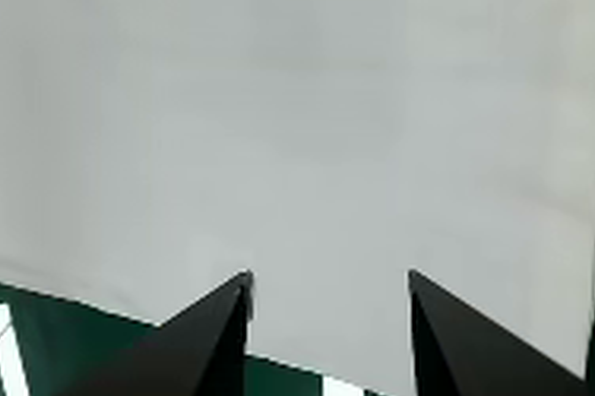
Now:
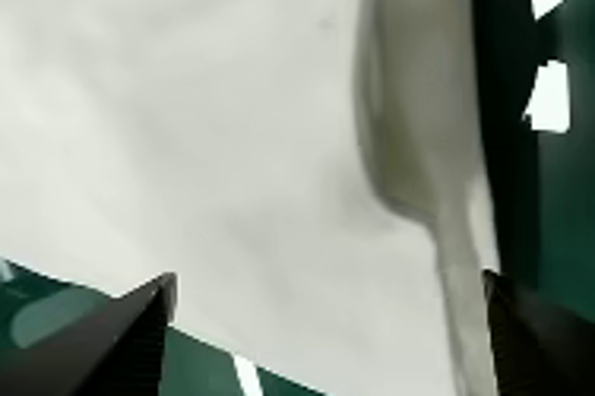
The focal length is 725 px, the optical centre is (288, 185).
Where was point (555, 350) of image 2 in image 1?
on the gripper
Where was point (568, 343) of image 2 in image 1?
on the gripper
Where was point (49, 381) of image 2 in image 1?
on the gripper
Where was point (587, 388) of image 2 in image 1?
on the gripper
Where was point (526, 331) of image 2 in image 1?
on the gripper
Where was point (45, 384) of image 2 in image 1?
on the gripper
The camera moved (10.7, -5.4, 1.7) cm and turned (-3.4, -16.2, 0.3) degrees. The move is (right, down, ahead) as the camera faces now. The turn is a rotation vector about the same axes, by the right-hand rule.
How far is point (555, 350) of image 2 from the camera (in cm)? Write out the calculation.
Same point in image 1: it moves with the camera, so can't triangulate
Depth by eye ≈ 12.7 cm
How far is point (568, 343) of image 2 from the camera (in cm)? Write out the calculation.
Same point in image 1: it moves with the camera, so can't triangulate
Depth by eye ≈ 12.6 cm
